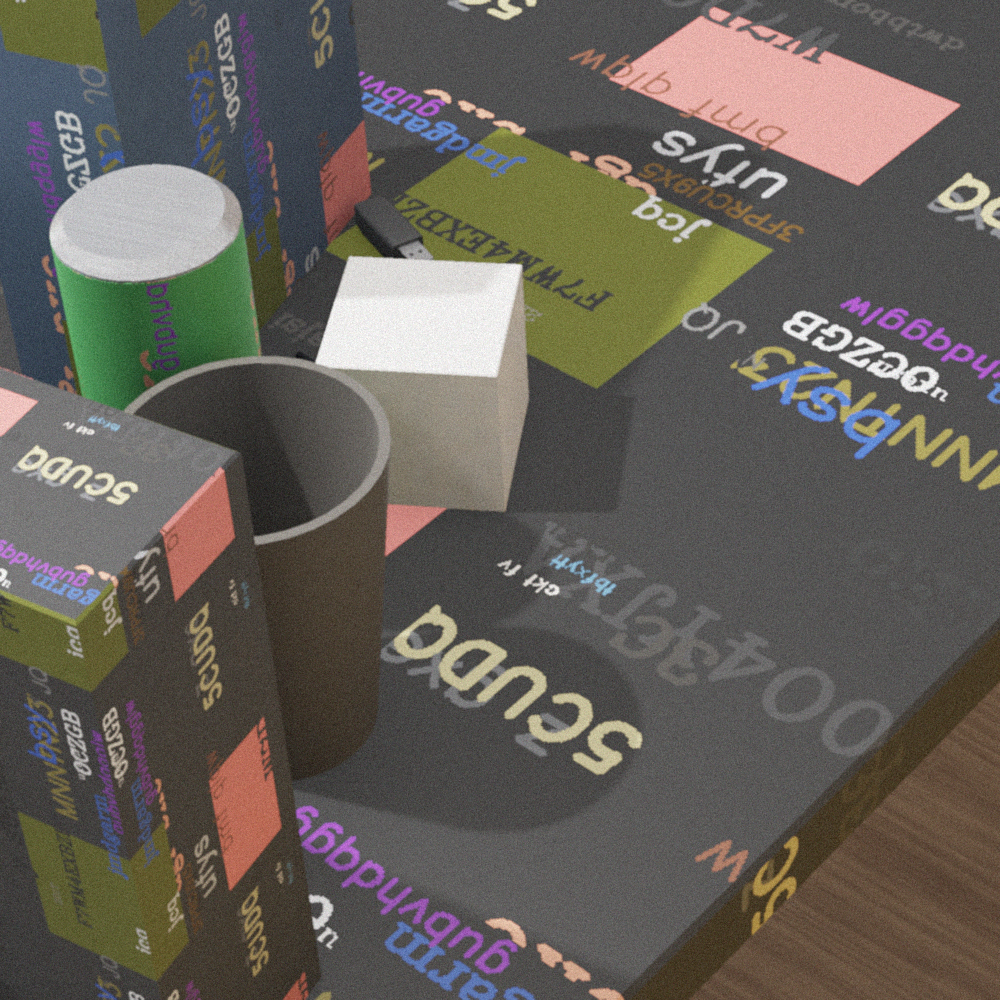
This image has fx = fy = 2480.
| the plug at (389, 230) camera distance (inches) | 34.7 |
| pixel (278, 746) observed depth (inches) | 23.2 |
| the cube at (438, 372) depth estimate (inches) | 29.5 |
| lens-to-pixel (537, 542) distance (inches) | 30.5 |
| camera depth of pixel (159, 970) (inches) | 22.4 |
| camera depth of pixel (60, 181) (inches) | 30.0 |
